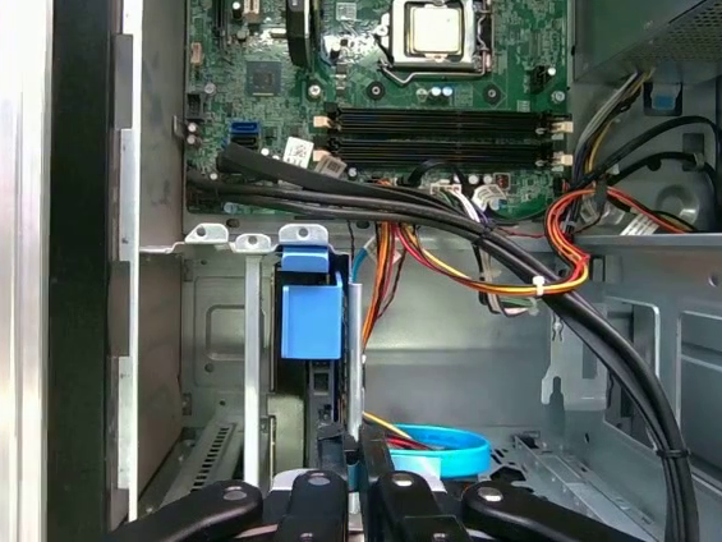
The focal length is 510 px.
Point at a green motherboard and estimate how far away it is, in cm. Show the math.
Location: (244, 78)
Endpoints: (187, 50), (568, 50)
Size in the image = 568 − 187 = 381 px
Physical size ≈ 24.6 cm
Distance = focal length × physical size / size in the image = 510 × 24.6 / 381 = 32.9 cm
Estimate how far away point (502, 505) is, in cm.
10.2
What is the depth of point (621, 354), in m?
0.23
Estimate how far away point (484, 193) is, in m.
0.31
